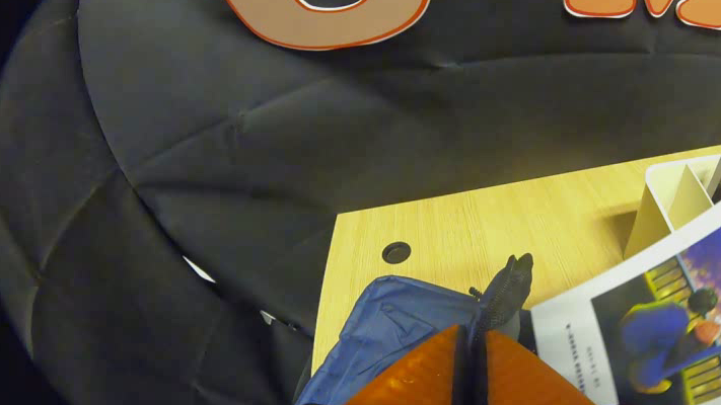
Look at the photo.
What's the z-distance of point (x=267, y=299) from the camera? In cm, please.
81.7 cm.
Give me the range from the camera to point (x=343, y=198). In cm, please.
68.7 cm.
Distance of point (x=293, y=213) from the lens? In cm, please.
69.4 cm.
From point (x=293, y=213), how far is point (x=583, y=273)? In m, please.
0.576 m.
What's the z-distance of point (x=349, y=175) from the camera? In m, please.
0.626 m.
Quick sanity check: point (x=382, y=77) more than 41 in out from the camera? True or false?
False.
